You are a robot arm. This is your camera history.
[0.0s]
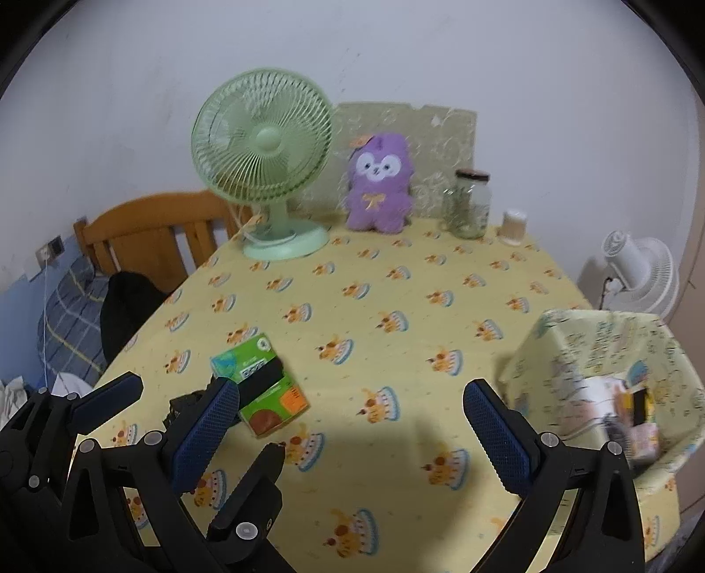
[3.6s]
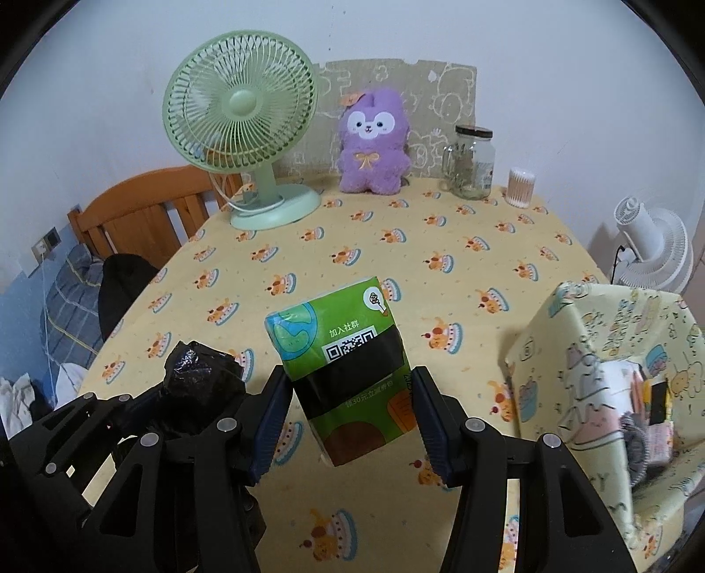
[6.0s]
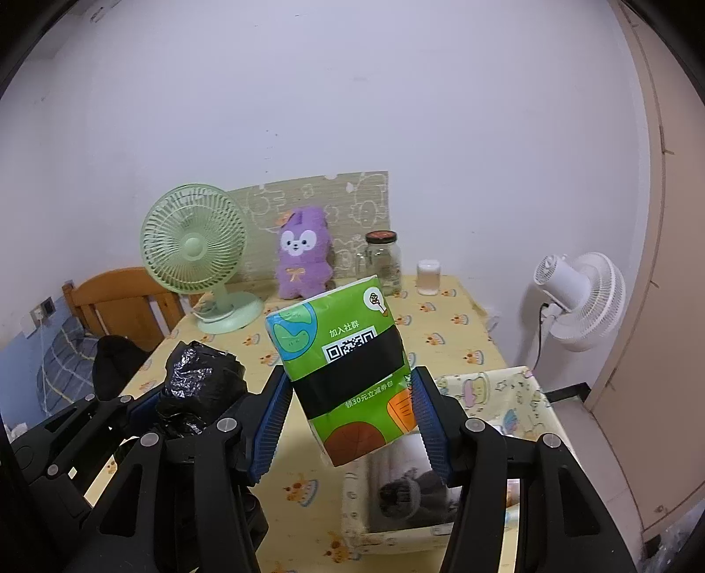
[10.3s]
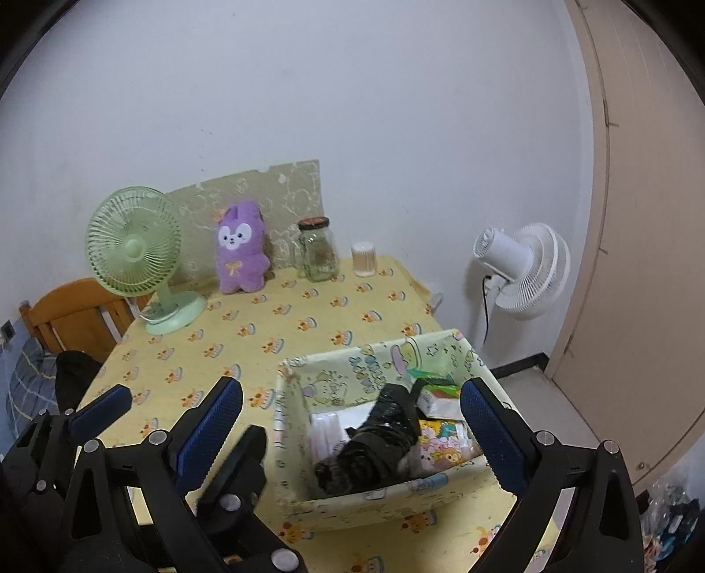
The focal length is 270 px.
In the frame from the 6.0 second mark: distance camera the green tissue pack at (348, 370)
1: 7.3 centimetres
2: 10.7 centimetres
2
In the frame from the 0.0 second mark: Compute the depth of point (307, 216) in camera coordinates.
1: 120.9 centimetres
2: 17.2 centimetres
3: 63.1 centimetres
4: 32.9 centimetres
3
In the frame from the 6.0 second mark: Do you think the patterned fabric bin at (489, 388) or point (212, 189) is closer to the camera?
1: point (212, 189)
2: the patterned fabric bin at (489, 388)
2
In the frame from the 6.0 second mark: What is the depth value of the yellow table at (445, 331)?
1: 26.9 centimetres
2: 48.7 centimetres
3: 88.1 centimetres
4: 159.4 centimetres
2
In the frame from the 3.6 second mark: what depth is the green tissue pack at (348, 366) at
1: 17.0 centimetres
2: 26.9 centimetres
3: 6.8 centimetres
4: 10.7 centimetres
4
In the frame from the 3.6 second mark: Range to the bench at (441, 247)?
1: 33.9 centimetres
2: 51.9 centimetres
1
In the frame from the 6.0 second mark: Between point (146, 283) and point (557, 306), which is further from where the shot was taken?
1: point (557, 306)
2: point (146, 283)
2
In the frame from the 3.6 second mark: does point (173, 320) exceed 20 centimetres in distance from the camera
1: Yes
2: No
1
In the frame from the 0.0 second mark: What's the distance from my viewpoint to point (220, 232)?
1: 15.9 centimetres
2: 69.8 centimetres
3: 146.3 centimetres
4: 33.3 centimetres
2
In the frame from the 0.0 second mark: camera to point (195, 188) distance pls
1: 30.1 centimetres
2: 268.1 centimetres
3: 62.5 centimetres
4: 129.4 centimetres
3
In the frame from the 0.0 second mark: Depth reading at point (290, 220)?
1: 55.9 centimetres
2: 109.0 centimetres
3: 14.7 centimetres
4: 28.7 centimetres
1
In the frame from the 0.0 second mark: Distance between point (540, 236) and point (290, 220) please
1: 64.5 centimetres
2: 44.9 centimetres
1
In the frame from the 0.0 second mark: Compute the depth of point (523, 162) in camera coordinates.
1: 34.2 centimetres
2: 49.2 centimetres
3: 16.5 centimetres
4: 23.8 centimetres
2
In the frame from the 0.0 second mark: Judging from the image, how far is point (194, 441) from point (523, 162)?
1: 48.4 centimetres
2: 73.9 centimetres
2
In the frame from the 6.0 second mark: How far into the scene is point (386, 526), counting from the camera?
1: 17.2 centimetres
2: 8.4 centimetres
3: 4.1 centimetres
1
